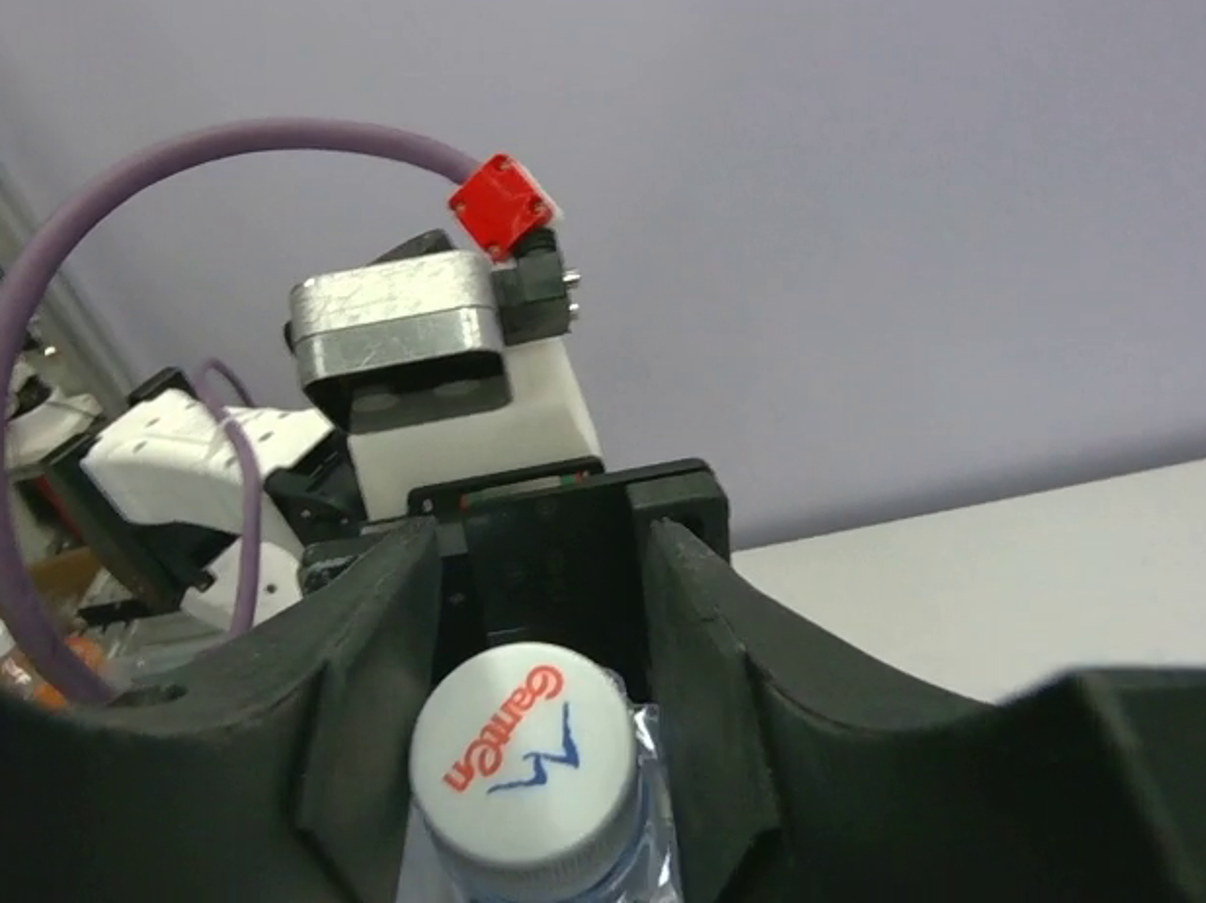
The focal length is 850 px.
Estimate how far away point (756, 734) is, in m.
0.077
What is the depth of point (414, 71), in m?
0.572
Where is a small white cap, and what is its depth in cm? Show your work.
Pixel: (520, 751)
Endpoints: (412, 781), (634, 765)
Size in the image = √((634 − 412)² + (781 − 765)²) = 223 px
Physical size ≈ 3.1 cm
Distance = focal length × physical size ÷ size in the image = 850 × 3.1 ÷ 223 = 11.8 cm
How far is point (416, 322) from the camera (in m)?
0.171
